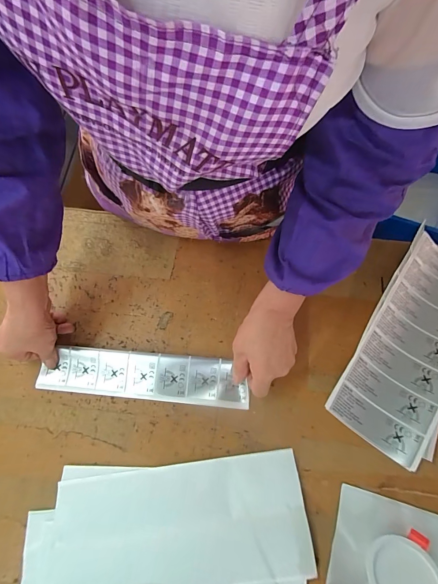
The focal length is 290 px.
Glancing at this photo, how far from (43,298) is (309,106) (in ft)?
1.098

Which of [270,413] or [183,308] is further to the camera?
[183,308]

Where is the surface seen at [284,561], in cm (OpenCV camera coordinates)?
(7.4, 30.5, 33.8)

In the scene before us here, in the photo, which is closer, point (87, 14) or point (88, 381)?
point (87, 14)

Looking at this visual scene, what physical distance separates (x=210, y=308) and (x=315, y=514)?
0.931 feet

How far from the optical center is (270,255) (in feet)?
1.137

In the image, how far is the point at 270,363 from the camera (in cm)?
35.0

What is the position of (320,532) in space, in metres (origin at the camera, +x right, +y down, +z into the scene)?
(0.118, 0.281, 0.351)

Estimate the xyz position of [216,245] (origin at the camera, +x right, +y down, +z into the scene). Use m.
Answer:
(-0.004, -0.073, 0.463)

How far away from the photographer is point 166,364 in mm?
403

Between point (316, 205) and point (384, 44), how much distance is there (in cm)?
13.4

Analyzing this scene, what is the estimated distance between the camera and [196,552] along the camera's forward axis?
0.343 metres

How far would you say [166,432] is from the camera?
0.386 m

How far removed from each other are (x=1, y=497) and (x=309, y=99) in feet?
1.741

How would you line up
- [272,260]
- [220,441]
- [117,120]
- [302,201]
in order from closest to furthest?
[117,120] → [302,201] → [272,260] → [220,441]

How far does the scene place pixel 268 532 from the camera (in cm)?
34.8

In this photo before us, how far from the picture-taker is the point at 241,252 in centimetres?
46.4

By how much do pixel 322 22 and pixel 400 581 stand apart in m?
0.480

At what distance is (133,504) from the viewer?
357 millimetres

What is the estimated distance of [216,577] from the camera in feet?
1.101

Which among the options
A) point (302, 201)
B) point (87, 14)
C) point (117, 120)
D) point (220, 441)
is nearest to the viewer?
point (87, 14)

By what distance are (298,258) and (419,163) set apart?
0.131m

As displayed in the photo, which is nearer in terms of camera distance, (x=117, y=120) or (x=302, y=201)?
(x=117, y=120)
